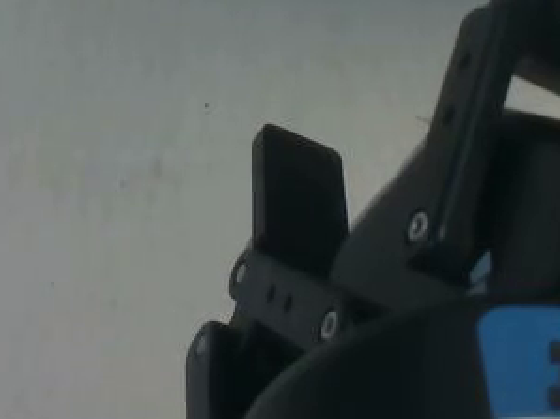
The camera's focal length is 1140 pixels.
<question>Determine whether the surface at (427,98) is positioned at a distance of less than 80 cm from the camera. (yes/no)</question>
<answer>Yes.</answer>
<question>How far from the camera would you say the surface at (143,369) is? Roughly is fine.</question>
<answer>58 cm.</answer>
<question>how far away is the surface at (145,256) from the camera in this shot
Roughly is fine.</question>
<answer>The depth is 56 cm.</answer>
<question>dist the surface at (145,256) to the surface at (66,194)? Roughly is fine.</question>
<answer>Best guess: 5 cm.</answer>
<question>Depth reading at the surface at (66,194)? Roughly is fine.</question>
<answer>I'd estimate 54 cm.</answer>
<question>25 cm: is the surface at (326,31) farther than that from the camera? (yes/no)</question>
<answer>Yes.</answer>
